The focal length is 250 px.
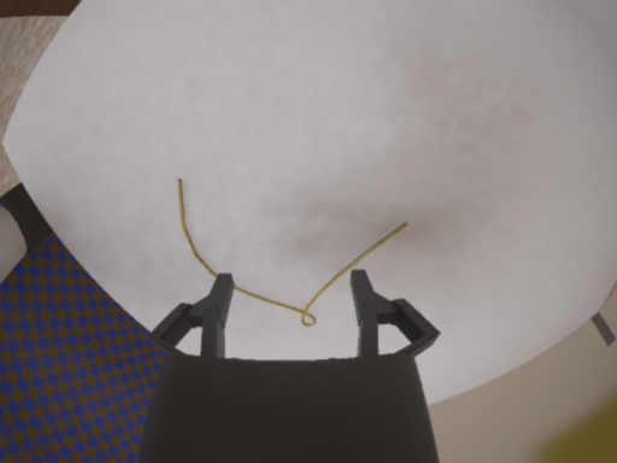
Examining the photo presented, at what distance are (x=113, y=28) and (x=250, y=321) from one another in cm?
28.8

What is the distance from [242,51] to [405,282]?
0.23 meters

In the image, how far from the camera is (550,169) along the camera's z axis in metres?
0.15

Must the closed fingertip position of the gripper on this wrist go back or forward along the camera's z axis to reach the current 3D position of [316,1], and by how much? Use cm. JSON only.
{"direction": "back", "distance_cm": 3.7}

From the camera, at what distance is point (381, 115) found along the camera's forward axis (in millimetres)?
141

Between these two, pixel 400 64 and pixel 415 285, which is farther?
pixel 415 285

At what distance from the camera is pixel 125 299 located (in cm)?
24.0

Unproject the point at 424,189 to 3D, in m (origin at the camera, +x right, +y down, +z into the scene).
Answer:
(0.084, -0.030, 0.170)

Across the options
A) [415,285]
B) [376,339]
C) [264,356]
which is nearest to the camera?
[376,339]

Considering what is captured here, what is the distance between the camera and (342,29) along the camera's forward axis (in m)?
0.11

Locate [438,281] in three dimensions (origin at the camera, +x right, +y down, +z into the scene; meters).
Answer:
(0.127, 0.049, 0.224)

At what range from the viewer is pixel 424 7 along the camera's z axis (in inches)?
3.88

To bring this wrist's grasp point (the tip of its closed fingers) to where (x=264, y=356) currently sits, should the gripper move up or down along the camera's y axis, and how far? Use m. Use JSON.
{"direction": "down", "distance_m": 0.135}

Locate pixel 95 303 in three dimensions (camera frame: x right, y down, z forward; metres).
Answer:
(-0.463, 0.156, 0.401)

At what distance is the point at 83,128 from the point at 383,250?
0.26 m

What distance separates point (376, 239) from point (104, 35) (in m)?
0.26

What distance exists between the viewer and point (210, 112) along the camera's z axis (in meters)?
0.14

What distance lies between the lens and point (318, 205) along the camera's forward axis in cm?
17.7

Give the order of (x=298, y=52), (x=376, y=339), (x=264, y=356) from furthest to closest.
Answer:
(x=264, y=356)
(x=298, y=52)
(x=376, y=339)

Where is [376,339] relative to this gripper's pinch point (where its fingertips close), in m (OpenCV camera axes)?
(0.038, 0.019, -0.041)

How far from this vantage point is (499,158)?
15.3 cm

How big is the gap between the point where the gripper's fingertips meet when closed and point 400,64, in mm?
142

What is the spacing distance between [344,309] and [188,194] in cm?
17.6

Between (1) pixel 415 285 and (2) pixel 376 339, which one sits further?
(1) pixel 415 285

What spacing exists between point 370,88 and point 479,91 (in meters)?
0.08

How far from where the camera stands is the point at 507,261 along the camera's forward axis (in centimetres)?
21.4
